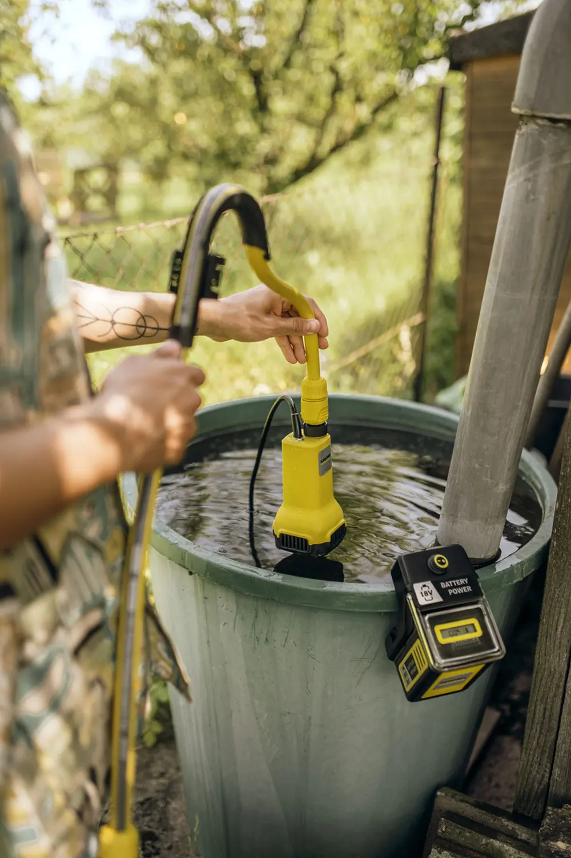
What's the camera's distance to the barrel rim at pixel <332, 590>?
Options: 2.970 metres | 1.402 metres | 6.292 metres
1.402 metres
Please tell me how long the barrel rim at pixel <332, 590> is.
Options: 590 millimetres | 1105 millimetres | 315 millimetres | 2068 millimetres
590 millimetres
